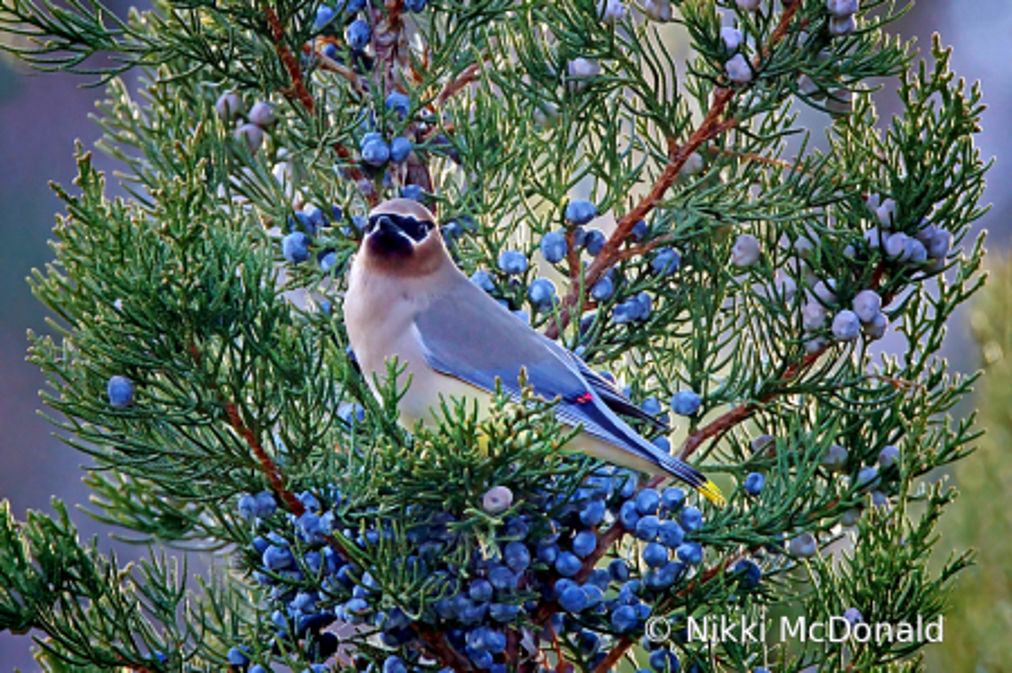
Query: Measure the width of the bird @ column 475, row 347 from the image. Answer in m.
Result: Maybe 0.050 metres.
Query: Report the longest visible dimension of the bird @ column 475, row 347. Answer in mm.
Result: About 145 millimetres.
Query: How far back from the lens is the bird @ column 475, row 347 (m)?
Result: The bird @ column 475, row 347 sits about 0.574 metres away.
